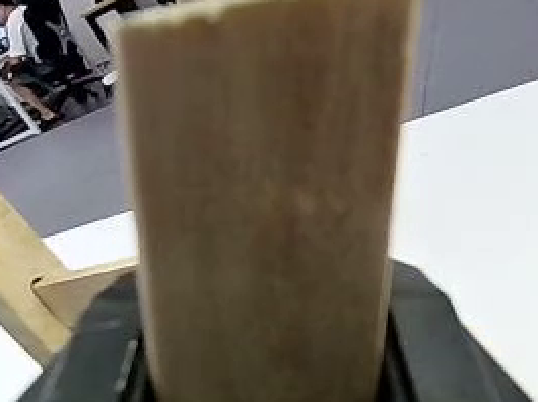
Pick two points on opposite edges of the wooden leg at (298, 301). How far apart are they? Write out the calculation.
Actual size ~ 2.4 cm
Endpoints: (143, 301), (384, 301)
Size in the image = 384 - 143 = 241 px
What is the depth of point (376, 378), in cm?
6.4
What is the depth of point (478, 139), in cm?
45.7
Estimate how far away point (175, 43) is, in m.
0.053
